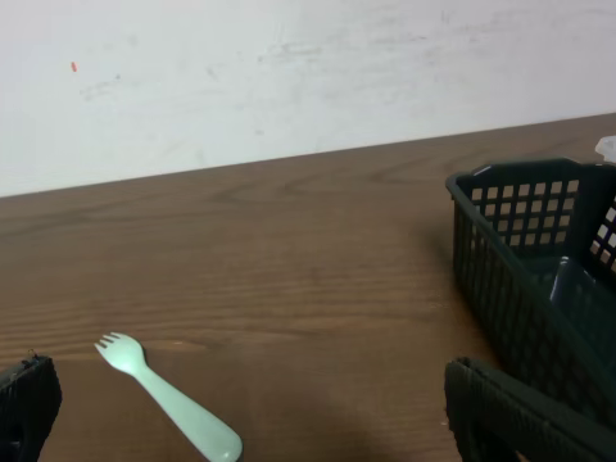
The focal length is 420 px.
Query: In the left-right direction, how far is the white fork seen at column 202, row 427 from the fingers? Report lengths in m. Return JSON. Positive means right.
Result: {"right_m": -0.028}
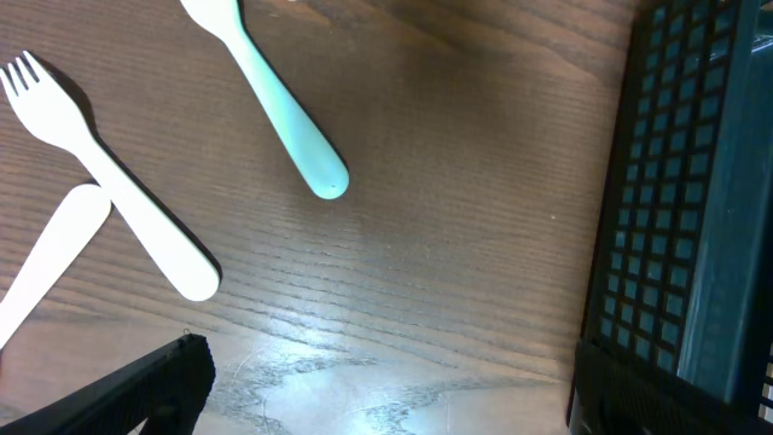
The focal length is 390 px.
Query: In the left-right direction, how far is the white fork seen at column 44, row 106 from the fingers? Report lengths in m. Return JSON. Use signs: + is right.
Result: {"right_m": -0.179}
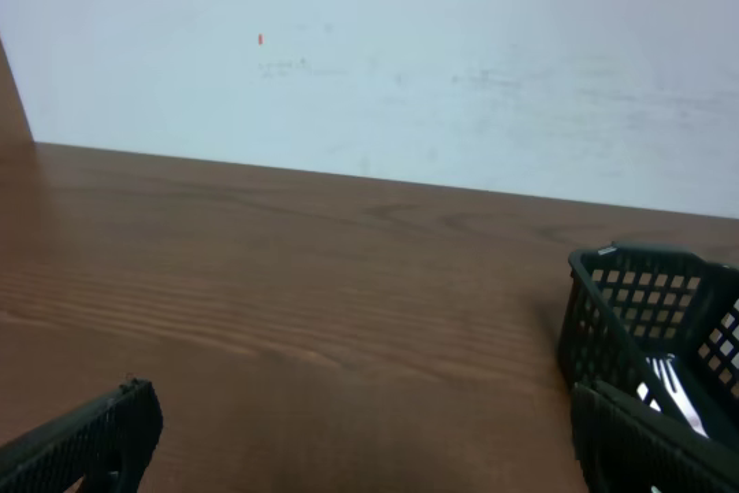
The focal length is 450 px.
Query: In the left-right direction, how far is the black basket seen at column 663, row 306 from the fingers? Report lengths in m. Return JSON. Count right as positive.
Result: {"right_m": 0.230}
